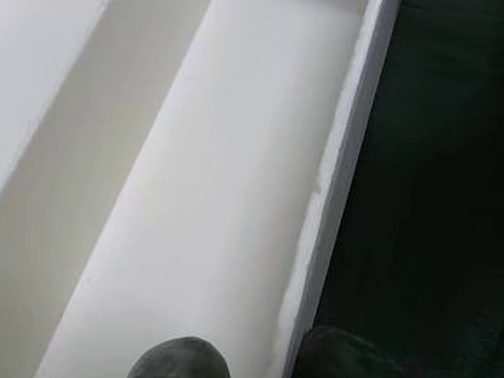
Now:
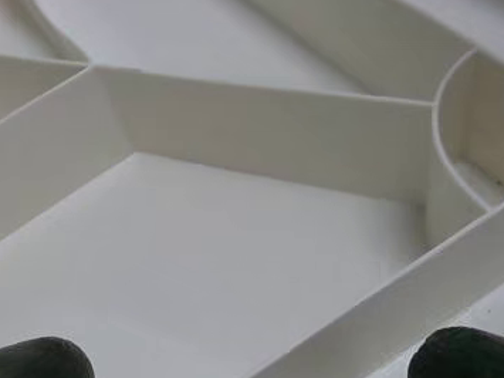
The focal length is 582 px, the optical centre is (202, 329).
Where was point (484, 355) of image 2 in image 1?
on the gripper
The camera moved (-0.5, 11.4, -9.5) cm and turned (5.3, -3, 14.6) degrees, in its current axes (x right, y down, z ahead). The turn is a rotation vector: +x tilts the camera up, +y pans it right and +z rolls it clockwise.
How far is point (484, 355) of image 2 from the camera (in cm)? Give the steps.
Same point in image 1: it moves with the camera, so can't triangulate
Depth: about 8.2 cm
